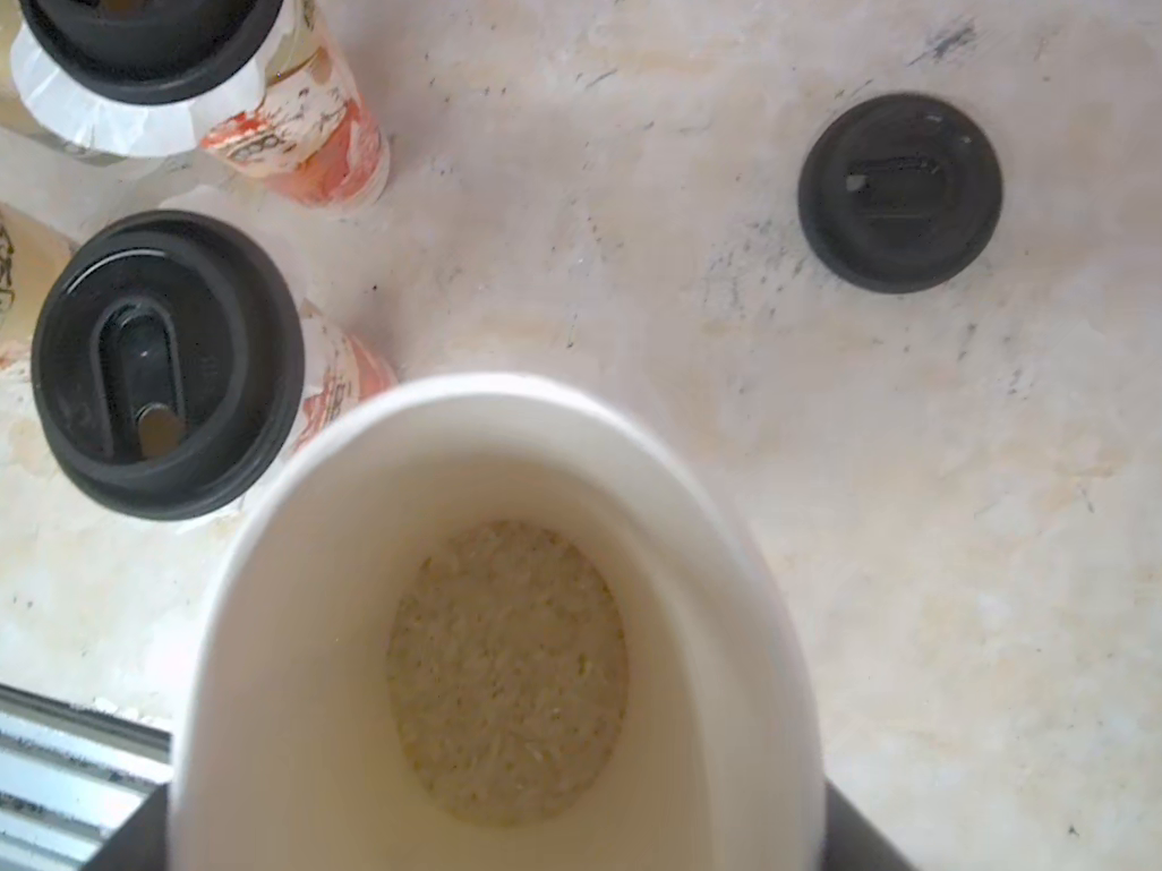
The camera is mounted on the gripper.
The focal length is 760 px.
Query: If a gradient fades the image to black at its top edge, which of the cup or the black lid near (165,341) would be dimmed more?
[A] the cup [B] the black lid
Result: [A] the cup
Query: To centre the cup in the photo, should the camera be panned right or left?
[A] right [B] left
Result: [B] left
